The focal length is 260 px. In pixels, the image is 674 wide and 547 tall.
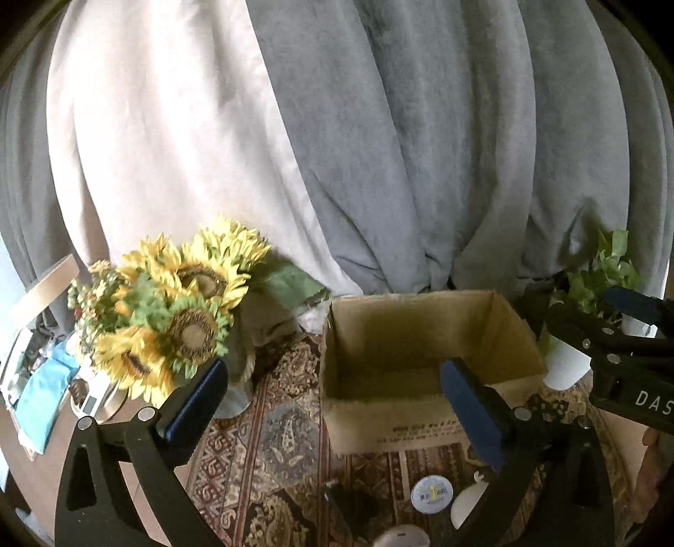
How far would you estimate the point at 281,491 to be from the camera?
0.788 feet

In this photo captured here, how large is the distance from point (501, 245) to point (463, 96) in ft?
0.686

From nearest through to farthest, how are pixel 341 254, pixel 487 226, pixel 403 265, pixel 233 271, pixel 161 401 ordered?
pixel 161 401 < pixel 233 271 < pixel 487 226 < pixel 403 265 < pixel 341 254

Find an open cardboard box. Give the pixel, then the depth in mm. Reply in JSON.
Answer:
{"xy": [421, 425], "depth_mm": 224}

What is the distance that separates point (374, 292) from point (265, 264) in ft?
0.696

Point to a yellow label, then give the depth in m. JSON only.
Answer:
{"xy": [433, 495], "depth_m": 0.204}

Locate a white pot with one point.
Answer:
(566,365)

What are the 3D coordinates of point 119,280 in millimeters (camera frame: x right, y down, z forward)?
(-227, -5, 205)

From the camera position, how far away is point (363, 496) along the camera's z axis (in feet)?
0.754

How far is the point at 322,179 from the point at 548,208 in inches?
14.28

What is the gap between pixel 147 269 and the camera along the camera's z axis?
0.213 metres

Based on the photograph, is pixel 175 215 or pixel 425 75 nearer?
pixel 425 75

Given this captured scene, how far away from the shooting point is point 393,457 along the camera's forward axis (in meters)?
0.272

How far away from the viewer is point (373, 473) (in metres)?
0.256

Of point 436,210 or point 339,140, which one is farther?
point 436,210

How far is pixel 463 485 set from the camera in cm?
21.7

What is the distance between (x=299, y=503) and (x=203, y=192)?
42.5 cm

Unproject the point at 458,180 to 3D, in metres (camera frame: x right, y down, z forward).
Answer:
(0.168, -0.141, 0.299)

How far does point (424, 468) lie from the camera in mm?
251

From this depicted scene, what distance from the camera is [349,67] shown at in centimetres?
19.6
